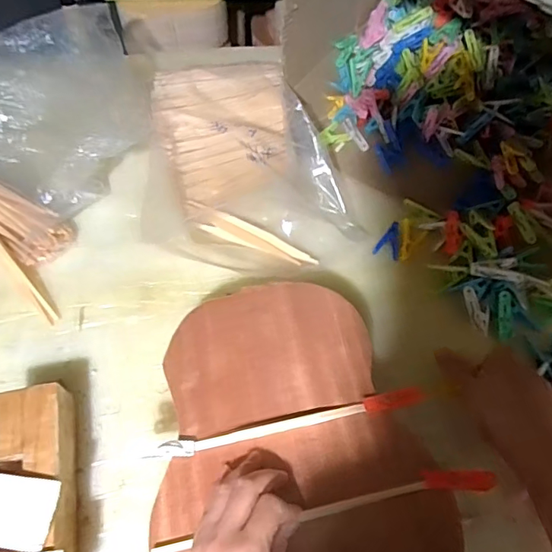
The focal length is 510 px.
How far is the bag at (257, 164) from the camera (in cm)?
64.7
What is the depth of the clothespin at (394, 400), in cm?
45.9
